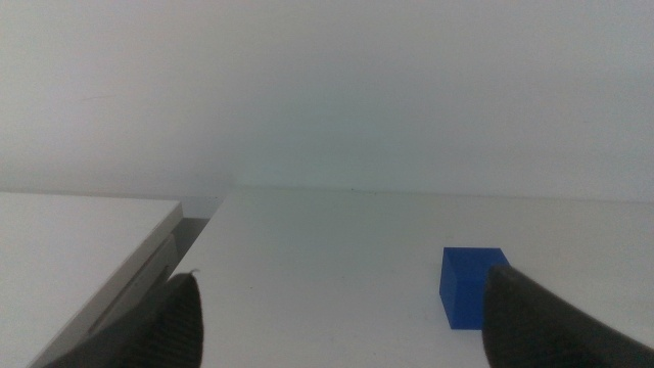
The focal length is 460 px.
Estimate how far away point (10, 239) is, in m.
0.524
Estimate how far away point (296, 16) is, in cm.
56.7
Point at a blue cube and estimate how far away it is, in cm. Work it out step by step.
Position in the image: (468, 262)
Endpoints: (471, 328), (475, 247)
Size in the image = √((475 - 471)² + (328 - 247)²) = 81 px
Physical size ≈ 7.0 cm
Depth = focal length · physical size / size in the image = 460 · 7.0 / 81 = 39.8 cm
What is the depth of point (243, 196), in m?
0.639
